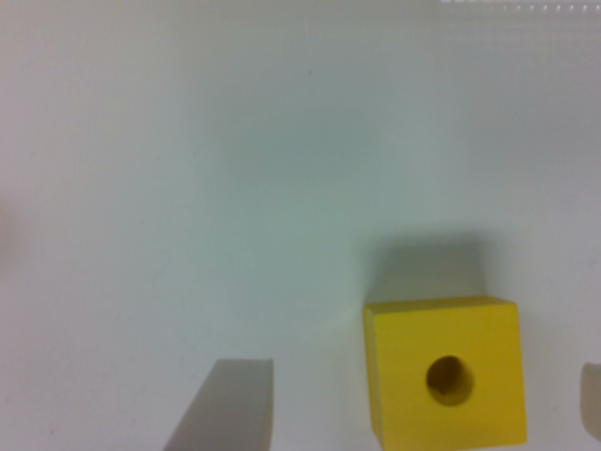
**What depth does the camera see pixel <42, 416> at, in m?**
0.227 m, roughly.

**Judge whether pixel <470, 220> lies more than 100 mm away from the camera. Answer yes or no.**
yes

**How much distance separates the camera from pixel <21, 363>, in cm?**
22.8 cm or so.

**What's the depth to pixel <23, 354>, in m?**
It's roughly 0.228 m from the lens.

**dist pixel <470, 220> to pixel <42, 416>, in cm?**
Close to 18.6 cm.

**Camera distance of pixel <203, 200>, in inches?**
I'd say 9.0 in.

